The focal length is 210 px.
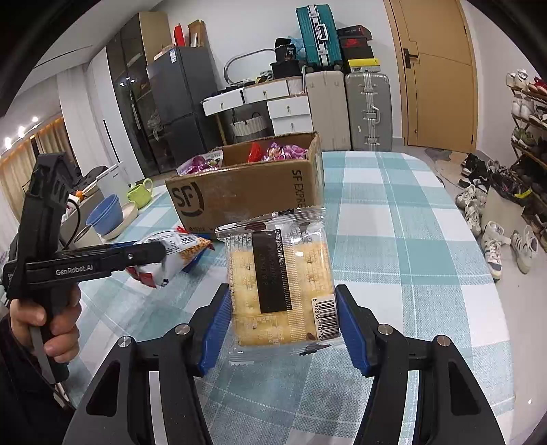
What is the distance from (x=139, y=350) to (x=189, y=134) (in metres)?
3.020

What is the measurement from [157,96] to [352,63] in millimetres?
2591

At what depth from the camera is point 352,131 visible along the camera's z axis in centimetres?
181.8

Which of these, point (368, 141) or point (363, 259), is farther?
point (368, 141)

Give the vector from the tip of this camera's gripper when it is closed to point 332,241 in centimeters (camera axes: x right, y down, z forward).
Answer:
(7.2, -3.0, 17.9)

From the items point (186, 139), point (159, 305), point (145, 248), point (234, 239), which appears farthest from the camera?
point (186, 139)

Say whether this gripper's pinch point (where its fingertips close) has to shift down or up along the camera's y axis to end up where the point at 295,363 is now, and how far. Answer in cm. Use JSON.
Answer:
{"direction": "down", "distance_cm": 8.9}

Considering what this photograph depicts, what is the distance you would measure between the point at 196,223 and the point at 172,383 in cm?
32.3

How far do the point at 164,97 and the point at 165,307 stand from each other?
311.1 cm

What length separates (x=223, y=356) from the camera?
194 millimetres

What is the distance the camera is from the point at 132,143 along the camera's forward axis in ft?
9.155

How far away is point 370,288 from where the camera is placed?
231mm

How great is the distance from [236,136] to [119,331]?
249.9 cm

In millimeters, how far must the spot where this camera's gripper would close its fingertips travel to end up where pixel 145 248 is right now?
129

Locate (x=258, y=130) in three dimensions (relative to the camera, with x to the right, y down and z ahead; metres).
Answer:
(-0.294, -1.248, 2.234)

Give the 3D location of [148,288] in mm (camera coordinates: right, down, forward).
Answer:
(-232, 87, 298)

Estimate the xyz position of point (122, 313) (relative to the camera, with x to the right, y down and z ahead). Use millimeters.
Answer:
(-273, 129, 260)

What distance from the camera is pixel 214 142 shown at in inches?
103.77

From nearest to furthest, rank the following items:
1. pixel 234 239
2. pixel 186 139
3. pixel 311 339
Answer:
pixel 311 339, pixel 234 239, pixel 186 139

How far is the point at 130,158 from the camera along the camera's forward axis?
2.905m

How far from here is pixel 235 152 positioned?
42.8cm

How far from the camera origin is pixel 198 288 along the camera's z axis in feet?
0.926

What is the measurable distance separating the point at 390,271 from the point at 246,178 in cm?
22.1

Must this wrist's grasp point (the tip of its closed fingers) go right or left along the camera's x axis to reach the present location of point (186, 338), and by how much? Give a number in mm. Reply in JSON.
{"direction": "left", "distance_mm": 38}

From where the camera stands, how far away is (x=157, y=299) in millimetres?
275

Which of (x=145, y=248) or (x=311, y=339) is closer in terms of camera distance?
(x=311, y=339)

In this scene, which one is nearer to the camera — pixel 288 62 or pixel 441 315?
pixel 441 315
